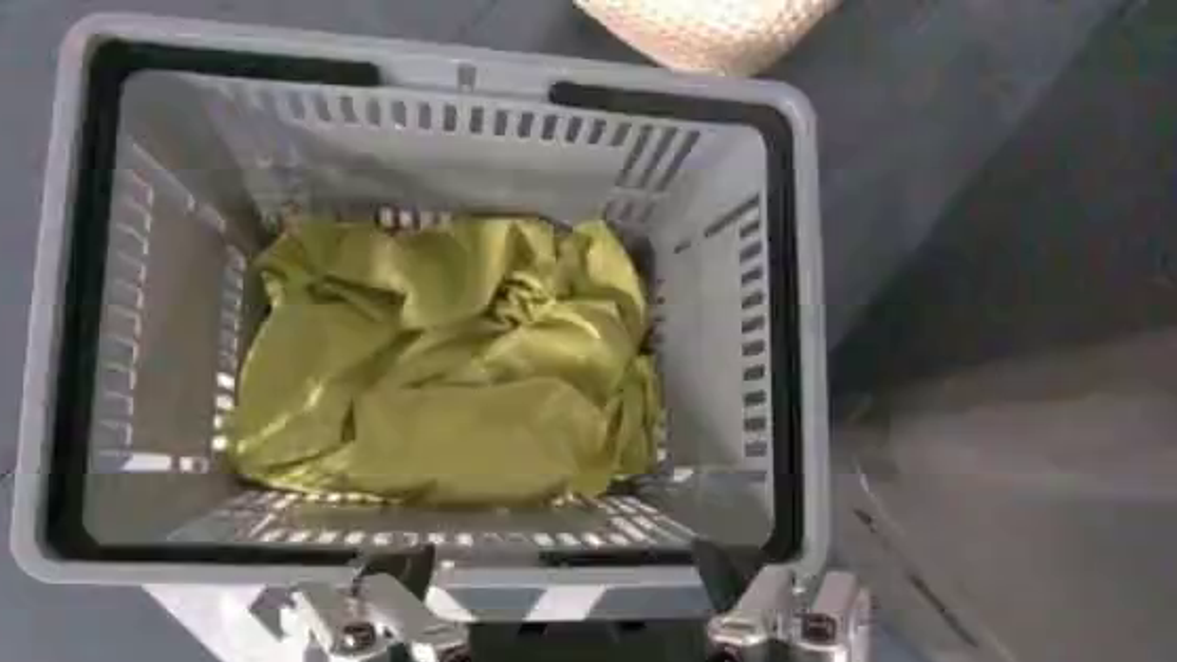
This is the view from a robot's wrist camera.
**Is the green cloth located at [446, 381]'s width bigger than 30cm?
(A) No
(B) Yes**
A

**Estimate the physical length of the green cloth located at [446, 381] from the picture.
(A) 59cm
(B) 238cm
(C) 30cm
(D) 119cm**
C

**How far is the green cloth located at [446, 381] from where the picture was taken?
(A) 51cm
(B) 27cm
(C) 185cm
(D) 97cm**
A

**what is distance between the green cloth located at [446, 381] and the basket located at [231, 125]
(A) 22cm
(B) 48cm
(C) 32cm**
A

